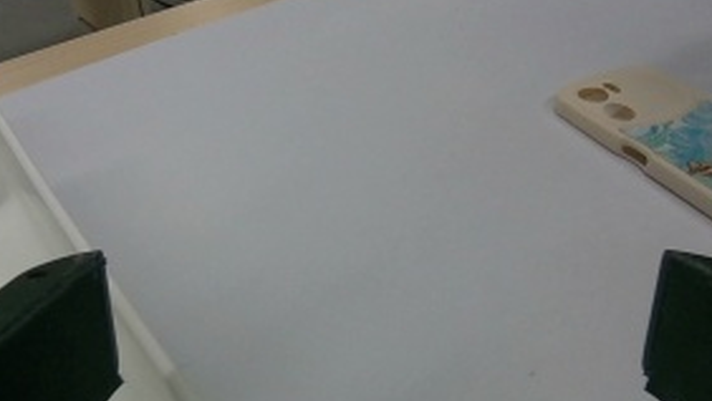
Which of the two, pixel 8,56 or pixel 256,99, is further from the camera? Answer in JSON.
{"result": "pixel 8,56"}

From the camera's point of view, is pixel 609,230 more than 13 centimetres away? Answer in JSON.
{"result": true}

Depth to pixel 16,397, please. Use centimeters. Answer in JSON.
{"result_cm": 6}

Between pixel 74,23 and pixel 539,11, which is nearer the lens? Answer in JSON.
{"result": "pixel 539,11"}

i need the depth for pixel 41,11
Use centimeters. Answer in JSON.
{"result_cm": 212}

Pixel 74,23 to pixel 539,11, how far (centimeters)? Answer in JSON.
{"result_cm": 203}

